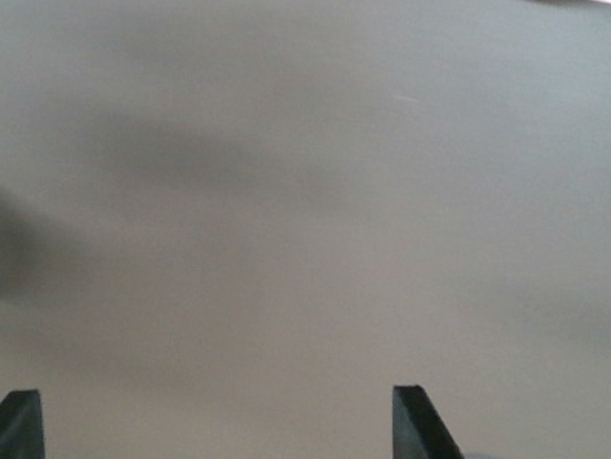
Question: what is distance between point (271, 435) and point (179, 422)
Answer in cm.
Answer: Roughly 7.1cm

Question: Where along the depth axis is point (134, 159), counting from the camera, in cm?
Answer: Roughly 39.2cm

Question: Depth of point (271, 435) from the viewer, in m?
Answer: Roughly 0.453m

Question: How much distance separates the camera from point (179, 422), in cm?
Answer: Roughly 45.8cm

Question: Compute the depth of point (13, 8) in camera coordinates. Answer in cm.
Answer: Roughly 36.5cm

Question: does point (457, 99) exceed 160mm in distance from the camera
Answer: Yes

